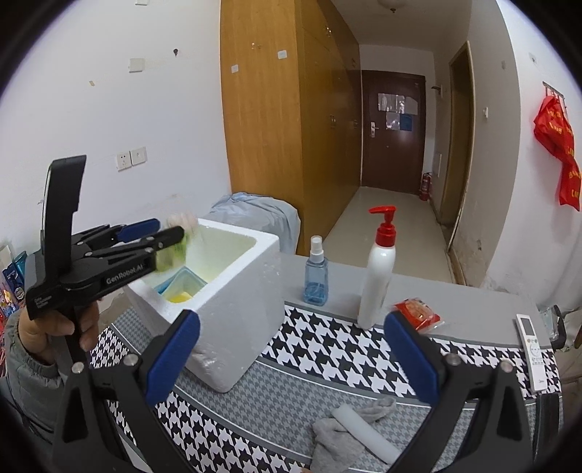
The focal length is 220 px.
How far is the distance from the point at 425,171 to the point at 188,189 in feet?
11.168

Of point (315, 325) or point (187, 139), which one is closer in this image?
point (315, 325)

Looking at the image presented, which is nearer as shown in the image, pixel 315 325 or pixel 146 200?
pixel 315 325

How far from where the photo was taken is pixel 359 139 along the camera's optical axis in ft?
10.076

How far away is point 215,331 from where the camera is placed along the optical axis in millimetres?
209

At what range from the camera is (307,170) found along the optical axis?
1.396 m

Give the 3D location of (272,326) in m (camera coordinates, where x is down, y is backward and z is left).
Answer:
(0.121, -0.327, 0.028)

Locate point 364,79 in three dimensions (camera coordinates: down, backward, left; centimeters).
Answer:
(-266.2, -265.7, -115.9)

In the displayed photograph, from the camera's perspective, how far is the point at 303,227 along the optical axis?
5.048 feet

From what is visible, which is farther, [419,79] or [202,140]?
[419,79]

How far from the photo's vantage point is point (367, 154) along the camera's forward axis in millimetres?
3287

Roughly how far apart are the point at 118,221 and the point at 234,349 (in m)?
1.038

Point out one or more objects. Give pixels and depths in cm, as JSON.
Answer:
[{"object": "grey sock", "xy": [338, 437], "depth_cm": 18.2}, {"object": "foam box", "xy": [233, 291], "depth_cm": 22.4}]

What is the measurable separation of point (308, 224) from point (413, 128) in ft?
8.884

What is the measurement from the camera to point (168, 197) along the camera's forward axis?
3.712 ft

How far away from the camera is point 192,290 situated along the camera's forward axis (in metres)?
0.344

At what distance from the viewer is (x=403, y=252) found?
1.859 m

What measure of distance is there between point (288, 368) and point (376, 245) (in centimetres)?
21.4
